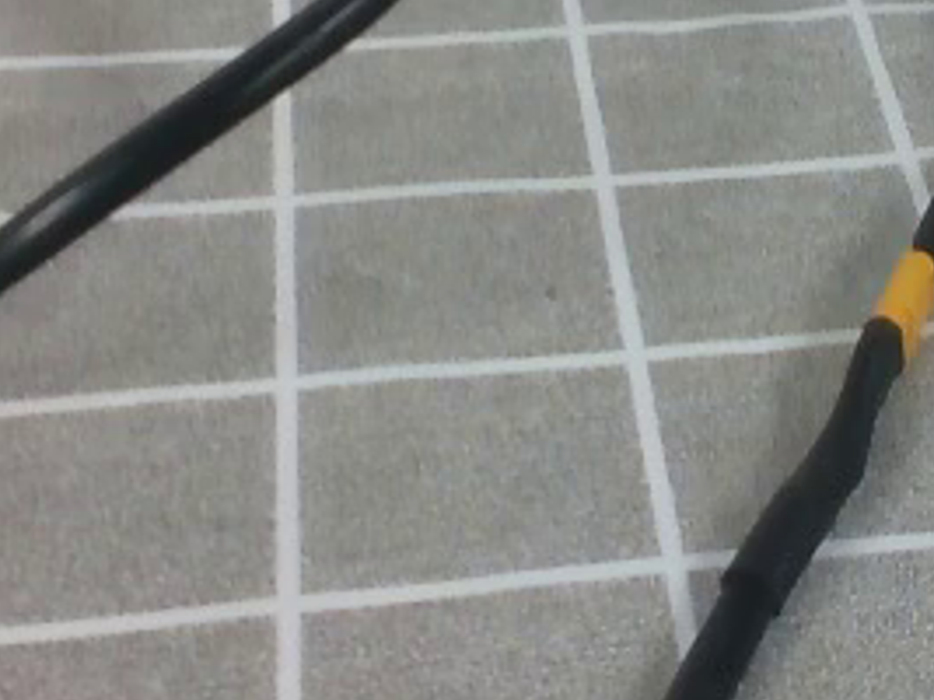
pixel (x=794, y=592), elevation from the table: 0 millimetres
